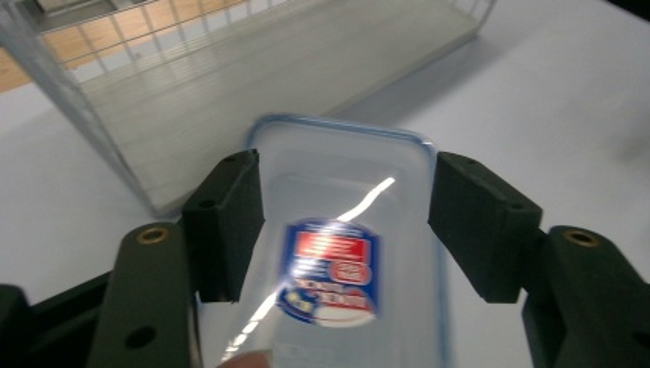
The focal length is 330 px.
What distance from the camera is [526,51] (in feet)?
1.252

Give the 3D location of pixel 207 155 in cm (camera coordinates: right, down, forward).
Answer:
(-9.2, -2.2, 26.3)

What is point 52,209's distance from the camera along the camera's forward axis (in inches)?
9.44

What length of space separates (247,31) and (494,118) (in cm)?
26.4

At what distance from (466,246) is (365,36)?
0.314m

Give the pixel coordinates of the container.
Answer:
(345, 259)

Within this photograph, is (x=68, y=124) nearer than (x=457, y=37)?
Yes

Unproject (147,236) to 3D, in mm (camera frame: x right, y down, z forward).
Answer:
(-40, 12, 75)

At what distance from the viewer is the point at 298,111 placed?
0.296 metres

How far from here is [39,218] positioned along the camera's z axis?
0.235 meters

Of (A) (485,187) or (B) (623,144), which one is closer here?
(A) (485,187)

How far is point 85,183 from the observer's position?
25.2 cm

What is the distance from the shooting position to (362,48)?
34.2 cm

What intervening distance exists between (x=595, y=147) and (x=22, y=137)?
506mm

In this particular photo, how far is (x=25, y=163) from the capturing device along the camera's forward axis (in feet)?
0.840

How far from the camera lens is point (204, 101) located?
0.292m

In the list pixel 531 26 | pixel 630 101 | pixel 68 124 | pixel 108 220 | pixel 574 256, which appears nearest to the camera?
pixel 574 256
